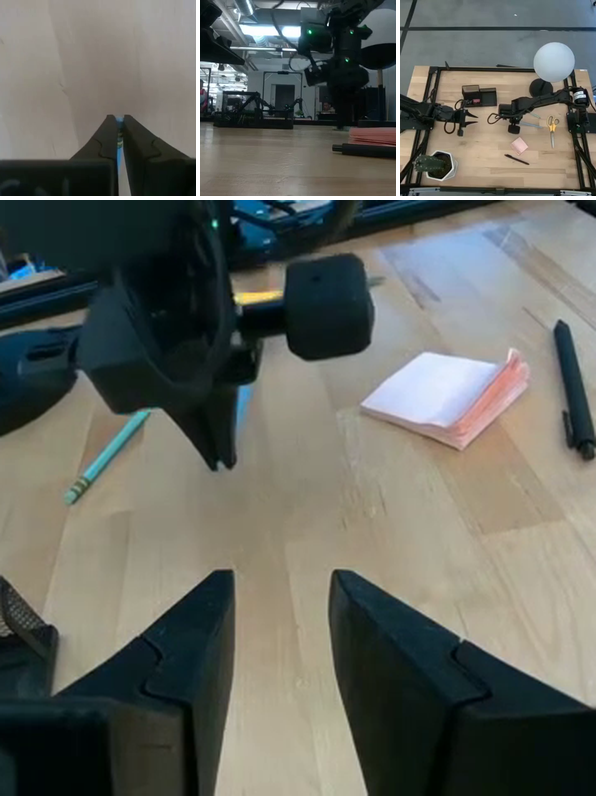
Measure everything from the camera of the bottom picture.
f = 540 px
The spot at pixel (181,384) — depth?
0.225 metres

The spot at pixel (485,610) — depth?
0.252 metres

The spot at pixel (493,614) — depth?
0.250 metres

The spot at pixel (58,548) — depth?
0.323 metres

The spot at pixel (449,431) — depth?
0.335 metres

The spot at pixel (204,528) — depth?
0.317 metres

